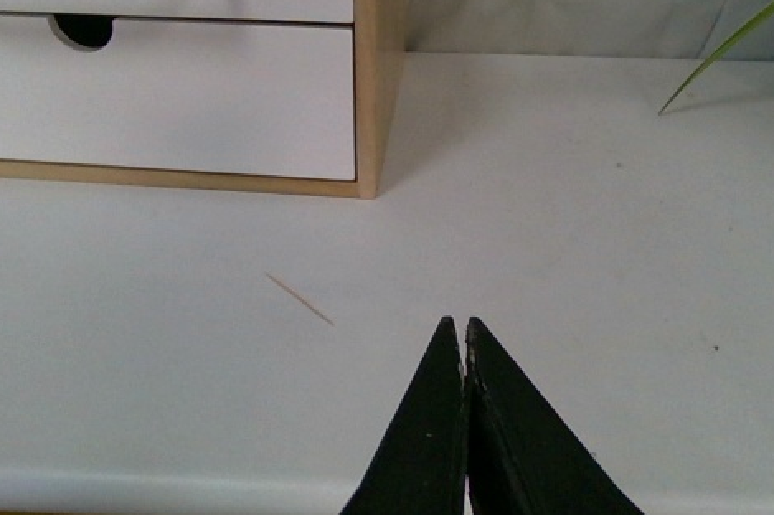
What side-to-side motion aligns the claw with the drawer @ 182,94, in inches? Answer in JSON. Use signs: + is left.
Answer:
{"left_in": 5.3}
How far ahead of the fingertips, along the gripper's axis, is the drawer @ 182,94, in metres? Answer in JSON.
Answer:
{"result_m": 0.296}
